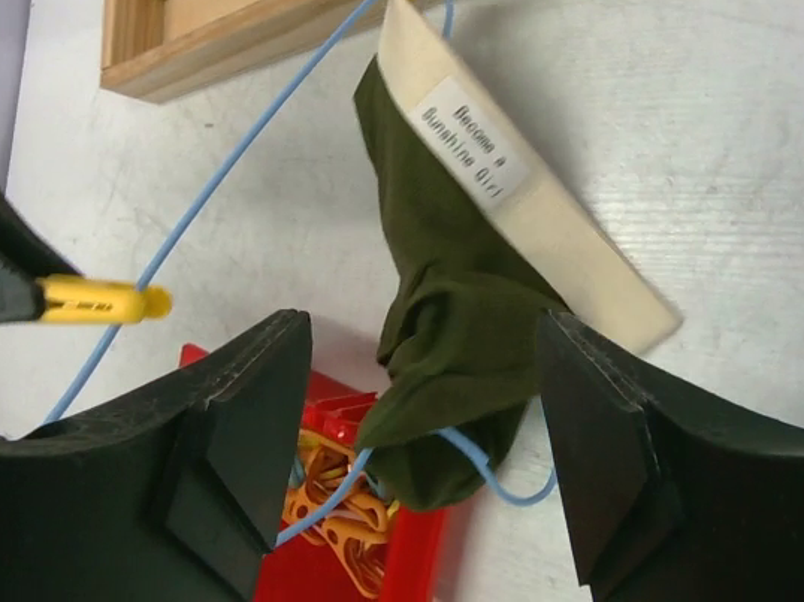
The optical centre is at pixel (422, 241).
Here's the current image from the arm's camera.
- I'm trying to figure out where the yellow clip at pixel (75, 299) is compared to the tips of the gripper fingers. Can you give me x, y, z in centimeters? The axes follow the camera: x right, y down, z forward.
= (-12.3, 0.2, 6.2)
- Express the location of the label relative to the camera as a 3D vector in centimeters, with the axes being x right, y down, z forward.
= (1.9, -4.7, 27.1)
